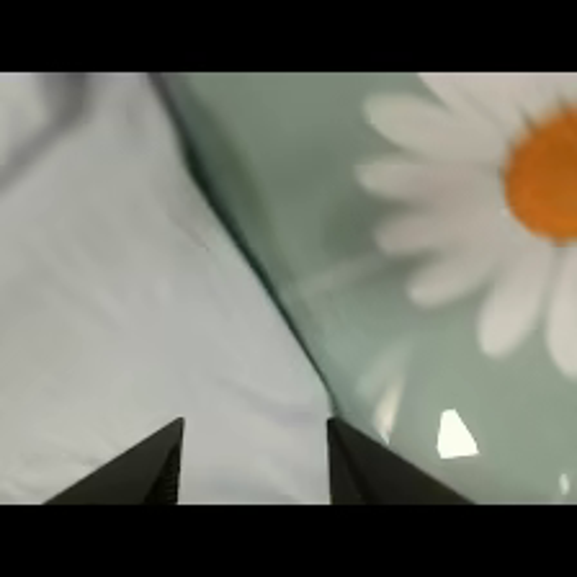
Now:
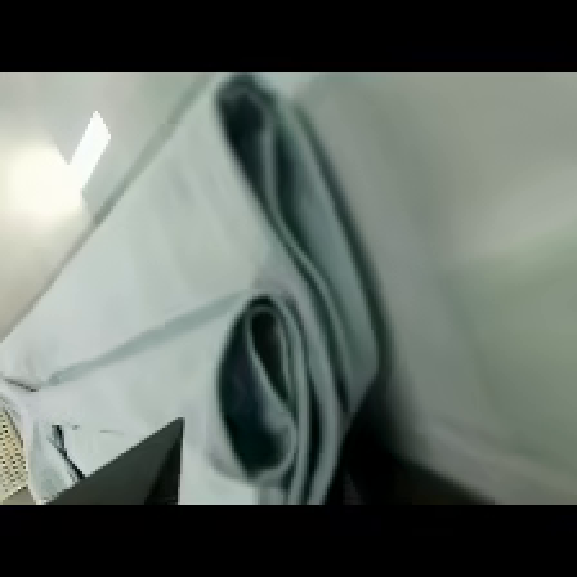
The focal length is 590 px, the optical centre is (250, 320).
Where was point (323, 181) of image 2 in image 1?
out of view
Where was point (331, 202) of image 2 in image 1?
out of view
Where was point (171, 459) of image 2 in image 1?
on the gripper
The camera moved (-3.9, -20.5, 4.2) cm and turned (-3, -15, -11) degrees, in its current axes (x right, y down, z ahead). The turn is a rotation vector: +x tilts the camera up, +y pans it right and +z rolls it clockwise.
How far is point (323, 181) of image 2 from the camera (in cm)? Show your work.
Match in image 1: out of view, so can't triangulate
Estimated depth ≈ 14.6 cm
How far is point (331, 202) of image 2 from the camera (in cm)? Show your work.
Match in image 1: out of view, so can't triangulate
Estimated depth ≈ 14.7 cm
